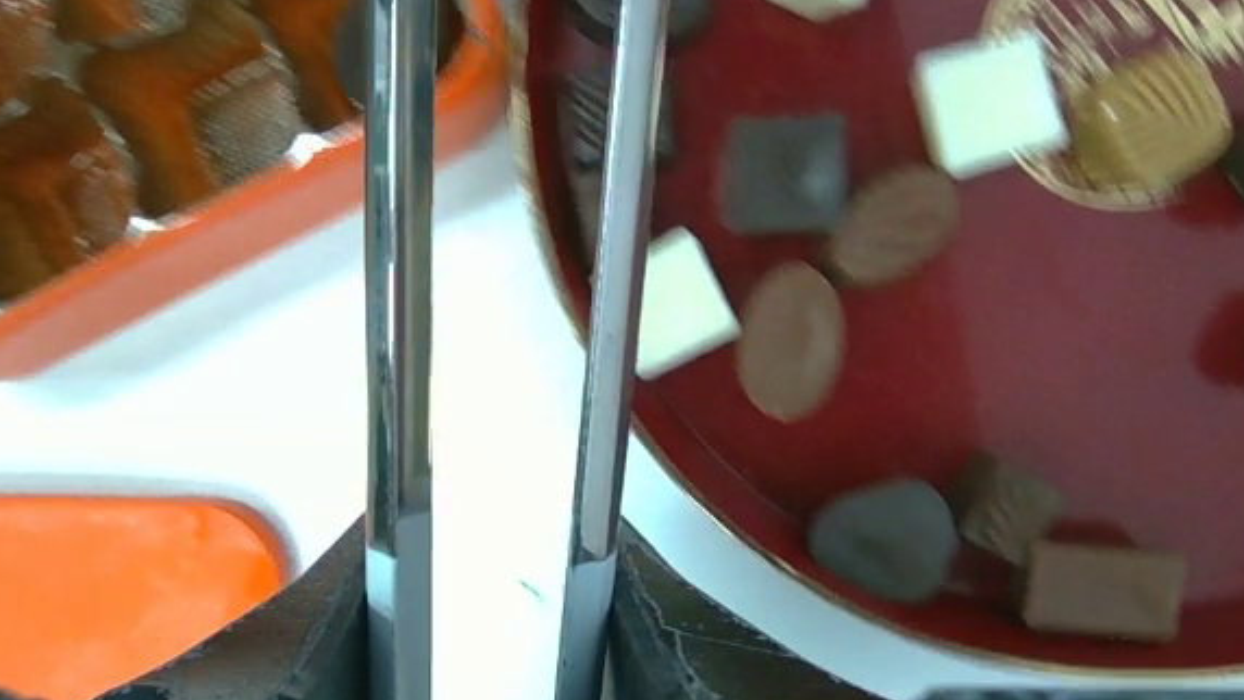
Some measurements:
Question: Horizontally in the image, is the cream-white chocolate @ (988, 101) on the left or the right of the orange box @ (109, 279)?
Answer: right

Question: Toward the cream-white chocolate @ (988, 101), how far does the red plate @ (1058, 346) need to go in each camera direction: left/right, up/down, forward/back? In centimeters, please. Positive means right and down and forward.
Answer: (-2.9, -5.5, -2.2)

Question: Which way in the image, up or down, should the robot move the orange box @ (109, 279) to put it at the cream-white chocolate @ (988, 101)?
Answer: up

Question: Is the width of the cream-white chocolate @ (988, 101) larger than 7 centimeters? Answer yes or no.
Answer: no

